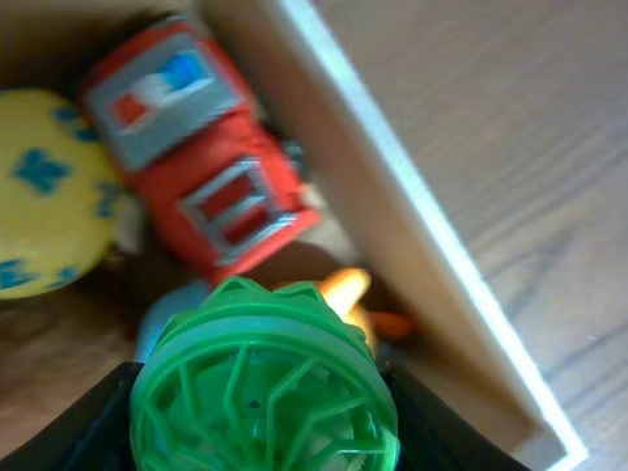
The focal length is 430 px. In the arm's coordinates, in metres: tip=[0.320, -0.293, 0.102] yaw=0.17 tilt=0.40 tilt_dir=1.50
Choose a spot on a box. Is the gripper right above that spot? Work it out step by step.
Box: at (24, 39)
Going straight down, the gripper lands at: (248, 386)
Error right in the image: about -0.065 m
Error up in the image: about 0.090 m
Image right, in the arm's axes = (cos(yaw), sin(yaw)) = (cos(0.17), sin(0.17)) = (0.986, 0.169)
Image up, in the arm's axes = (-sin(yaw), cos(yaw)) = (-0.169, 0.986)
Move = error right * image right + error up * image up = -0.065 * (0.986, 0.169) + 0.090 * (-0.169, 0.986) = (-0.079, 0.078) m
Goal = tip + move = (0.320, -0.293) + (-0.079, 0.078) = (0.241, -0.215) m
Distance to move = sqrt((-0.079)^2 + 0.078^2) = 0.111 m
Lined up (within 0.02 m)? 0.111 >= 0.02, so no
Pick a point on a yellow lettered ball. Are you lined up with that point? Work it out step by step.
Yellow lettered ball: at (1, 182)
Going straight down, the gripper lands at: (248, 386)
Error right in the image: about -0.061 m
Error up in the image: about 0.046 m
Image right, in the arm's axes = (cos(yaw), sin(yaw)) = (cos(0.17), sin(0.17)) = (0.986, 0.169)
Image up, in the arm's axes = (-sin(yaw), cos(yaw)) = (-0.169, 0.986)
Move = error right * image right + error up * image up = -0.061 * (0.986, 0.169) + 0.046 * (-0.169, 0.986) = (-0.068, 0.035) m
Goal = tip + move = (0.320, -0.293) + (-0.068, 0.035) = (0.252, -0.258) m
Distance to move = sqrt((-0.068)^2 + 0.035^2) = 0.076 m
Lined up (within 0.02 m)? 0.076 >= 0.02, so no
